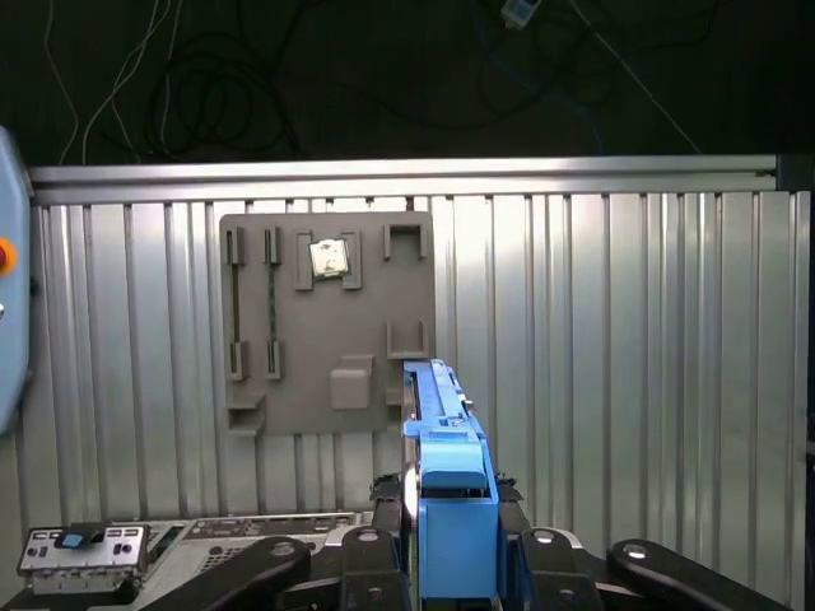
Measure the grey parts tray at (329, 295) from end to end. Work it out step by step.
Actual size ≈ 21.5 cm
Endpoints: (326, 214), (332, 431)
Apparent size = √((332 − 326)² + (431 − 214)²) = 217 px
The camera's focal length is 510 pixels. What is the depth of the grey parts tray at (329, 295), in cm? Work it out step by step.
Distance = focal length × actual size / apparent size = 510 × 21.5 / 217 = 50.5 cm
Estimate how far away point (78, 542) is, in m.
0.36
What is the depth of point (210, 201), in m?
0.49
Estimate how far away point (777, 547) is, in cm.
53.6
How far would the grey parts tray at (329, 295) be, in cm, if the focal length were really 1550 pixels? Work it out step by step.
Distance = focal length × actual size / apparent size = 1550 × 21.5 / 217 = 153.6 cm
